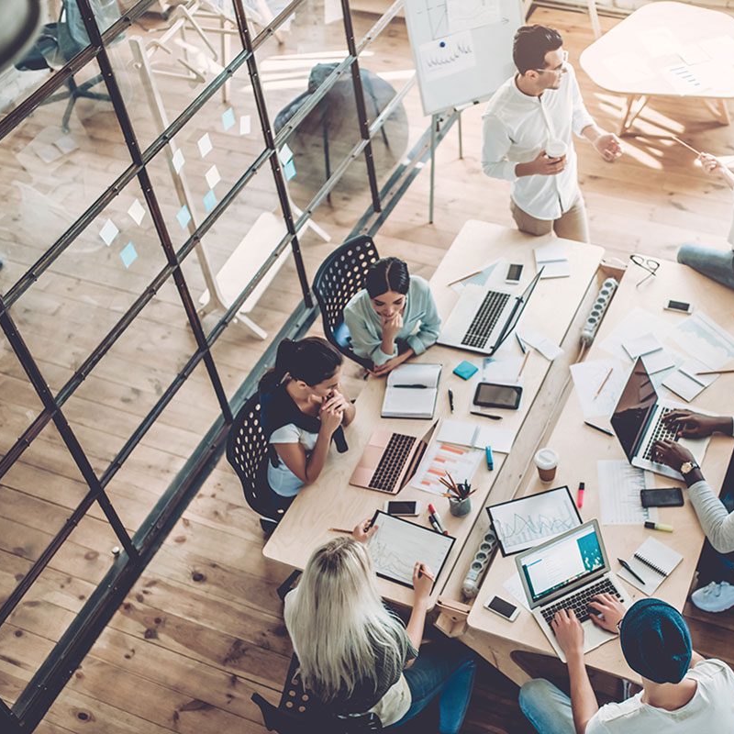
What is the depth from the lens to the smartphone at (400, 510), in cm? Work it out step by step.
Opposite edges: (386, 509), (417, 509)
Real size across the line of sight ≈ 12.3 cm
Size in pixels = 417 - 386 = 31 px
Focal length ≈ 920 px
Distance from the camera = focal length · real size / size in pixels = 920 · 12.3 / 31 = 365.0 cm
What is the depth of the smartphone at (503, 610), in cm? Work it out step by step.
Opposite edges: (485, 602), (516, 618)
Real size across the line of sight ≈ 12.5 cm
Size in pixels = √((516 - 485)² + (618 - 602)²) = 35 px
Distance from the camera = focal length · real size / size in pixels = 920 · 12.5 / 35 = 328.6 cm
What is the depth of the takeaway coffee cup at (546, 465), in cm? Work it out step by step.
Opposite edges: (546, 448), (546, 482)
Real size across the line of sight ≈ 13.7 cm
Size in pixels = 482 - 448 = 34 px
Distance from the camera = focal length · real size / size in pixels = 920 · 13.7 / 34 = 370.7 cm
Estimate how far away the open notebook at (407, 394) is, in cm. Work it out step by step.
Opposite edges: (384, 391), (438, 391)
Real size across the line of sight ≈ 23.1 cm
Size in pixels = 438 - 384 = 54 px
Distance from the camera = focal length · real size / size in pixels = 920 · 23.1 / 54 = 393.6 cm
